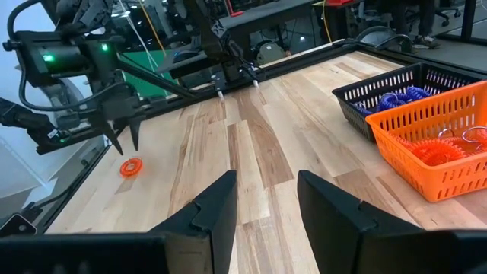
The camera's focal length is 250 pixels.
Operator: Is the orange basket at (453, 110) located on the left relative to the gripper in this image?
Robot: No.
Operator: my fingertips and the black basket at (438, 80), less than 80 centimeters apart?
Robot: Yes.
Operator: The orange basket at (453, 110) is how far from the camera in cm?
Robot: Approximately 30.3 centimeters.
